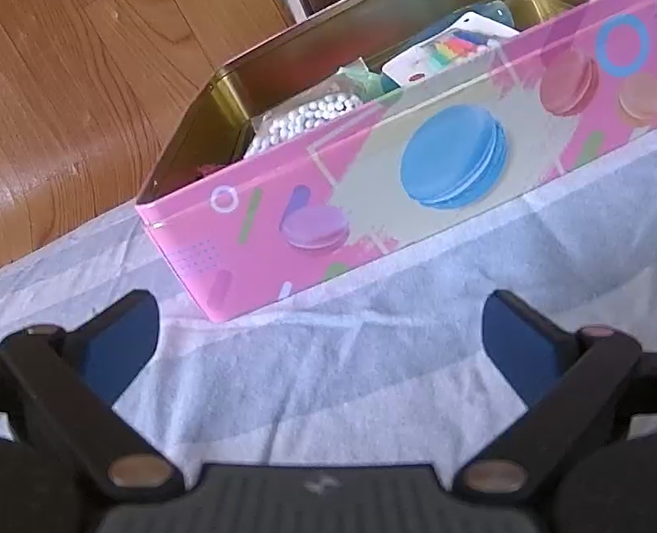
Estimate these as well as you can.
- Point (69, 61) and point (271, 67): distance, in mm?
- My estimate is 216 mm.
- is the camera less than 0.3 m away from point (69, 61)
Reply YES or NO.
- NO
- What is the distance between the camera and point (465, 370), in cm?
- The camera is 19.4 cm from point (465, 370).
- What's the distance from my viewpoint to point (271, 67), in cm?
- Point (271, 67) sits about 50.1 cm away.
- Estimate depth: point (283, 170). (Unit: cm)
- The depth is 24.2 cm.
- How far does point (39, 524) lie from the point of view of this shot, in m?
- The camera is 0.050 m from point (39, 524).
